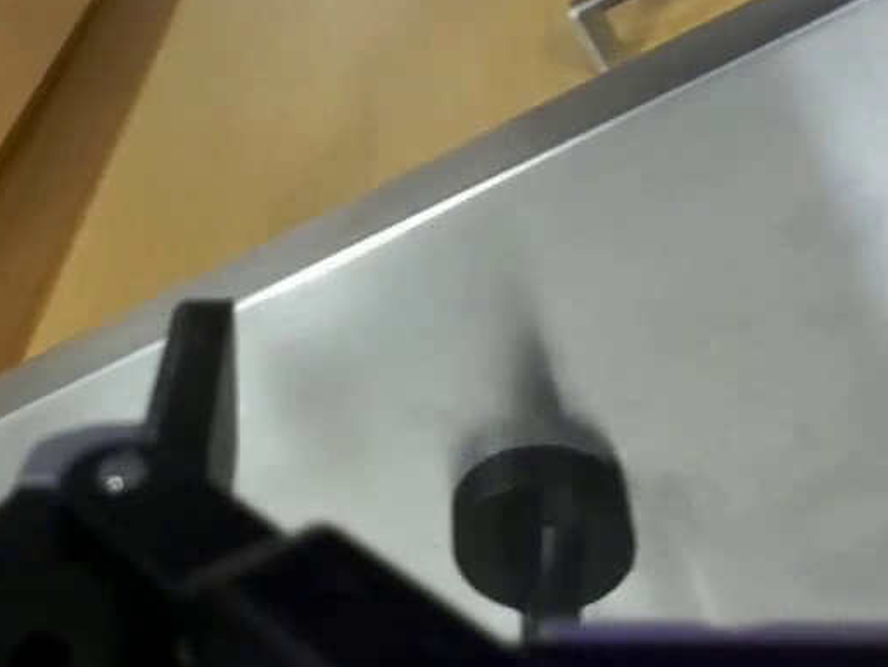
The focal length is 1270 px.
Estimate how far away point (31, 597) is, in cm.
11.2
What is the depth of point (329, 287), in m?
0.444
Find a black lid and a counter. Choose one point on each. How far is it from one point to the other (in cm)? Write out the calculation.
Black lid: at (512, 520), depth ~ 46.5 cm
Counter: at (747, 325), depth ~ 44.1 cm
Difference in the image plane ~ 10.8 cm
Depth difference = 46.5 - 44.1 = 2.4 cm
Total distance = sqrt(difference in the image plane**2 + depth difference**2) = sqrt(10.8**2 + 2.4**2) = 11.1 cm
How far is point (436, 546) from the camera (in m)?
0.507
